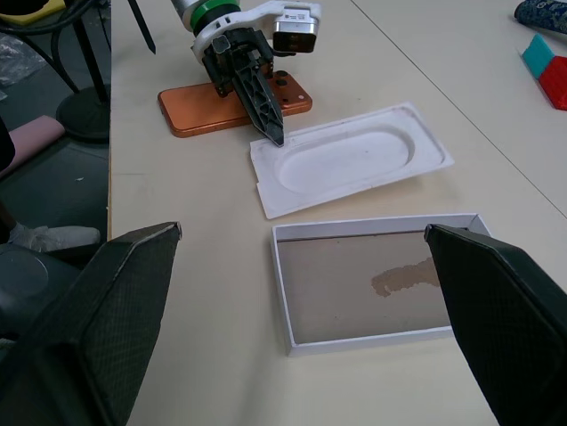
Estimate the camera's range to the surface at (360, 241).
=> 29.3 centimetres
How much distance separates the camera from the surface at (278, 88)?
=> 40.4 centimetres
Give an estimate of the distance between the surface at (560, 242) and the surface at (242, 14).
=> 35.3 centimetres
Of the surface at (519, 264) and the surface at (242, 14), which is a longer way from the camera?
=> the surface at (242, 14)
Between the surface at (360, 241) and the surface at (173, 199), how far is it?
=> 16.6 centimetres
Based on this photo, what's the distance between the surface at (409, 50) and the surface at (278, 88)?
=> 24.8 centimetres
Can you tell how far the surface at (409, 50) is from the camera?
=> 52.3 centimetres
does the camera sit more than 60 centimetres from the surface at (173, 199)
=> no
